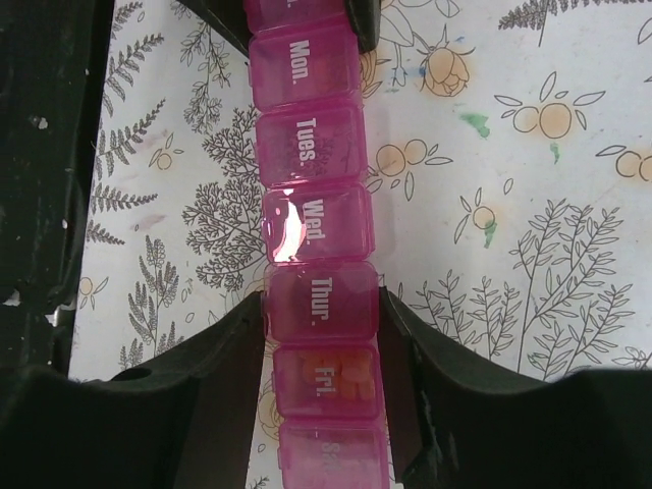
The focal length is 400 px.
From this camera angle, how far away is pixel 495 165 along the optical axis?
15.0cm

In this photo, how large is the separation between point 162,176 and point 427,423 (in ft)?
0.513

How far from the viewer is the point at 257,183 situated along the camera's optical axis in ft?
0.562

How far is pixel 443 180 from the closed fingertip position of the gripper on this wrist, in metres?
0.065

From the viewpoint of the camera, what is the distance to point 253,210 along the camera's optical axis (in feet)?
0.565

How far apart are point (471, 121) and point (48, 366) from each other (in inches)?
9.10

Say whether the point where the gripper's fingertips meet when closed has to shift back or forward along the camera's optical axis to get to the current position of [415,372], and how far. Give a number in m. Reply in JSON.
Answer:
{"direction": "back", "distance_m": 0.063}

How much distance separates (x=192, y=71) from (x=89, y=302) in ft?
0.392

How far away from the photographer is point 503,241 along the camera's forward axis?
15.0cm

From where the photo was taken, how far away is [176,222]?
181 millimetres

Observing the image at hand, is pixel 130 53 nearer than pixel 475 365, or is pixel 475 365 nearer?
pixel 475 365

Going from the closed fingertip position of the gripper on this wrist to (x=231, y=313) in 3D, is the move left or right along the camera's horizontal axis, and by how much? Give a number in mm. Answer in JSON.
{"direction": "left", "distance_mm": 27}

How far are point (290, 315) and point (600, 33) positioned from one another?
0.487ft

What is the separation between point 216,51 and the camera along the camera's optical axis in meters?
0.174

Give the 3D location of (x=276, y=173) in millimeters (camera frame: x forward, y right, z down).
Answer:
(144, -18, -27)

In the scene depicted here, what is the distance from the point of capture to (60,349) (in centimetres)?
20.1

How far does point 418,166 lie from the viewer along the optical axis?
156 millimetres

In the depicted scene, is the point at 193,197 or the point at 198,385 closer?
the point at 198,385

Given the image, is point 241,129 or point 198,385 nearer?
point 198,385

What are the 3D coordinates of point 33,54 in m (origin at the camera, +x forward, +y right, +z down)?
(0.199, -0.147, -0.098)

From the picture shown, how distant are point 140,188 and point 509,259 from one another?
0.532 feet

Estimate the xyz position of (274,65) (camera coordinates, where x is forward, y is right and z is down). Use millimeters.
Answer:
(142, -18, -65)

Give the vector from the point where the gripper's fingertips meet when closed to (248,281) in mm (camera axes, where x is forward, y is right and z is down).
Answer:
(24, -32, -5)

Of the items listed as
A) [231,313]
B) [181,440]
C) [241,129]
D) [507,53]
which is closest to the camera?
[181,440]

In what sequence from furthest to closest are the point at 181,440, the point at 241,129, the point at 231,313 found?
the point at 241,129 > the point at 231,313 > the point at 181,440

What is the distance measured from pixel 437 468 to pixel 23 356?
0.223 metres

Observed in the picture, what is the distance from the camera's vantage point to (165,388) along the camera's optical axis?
6.0 centimetres
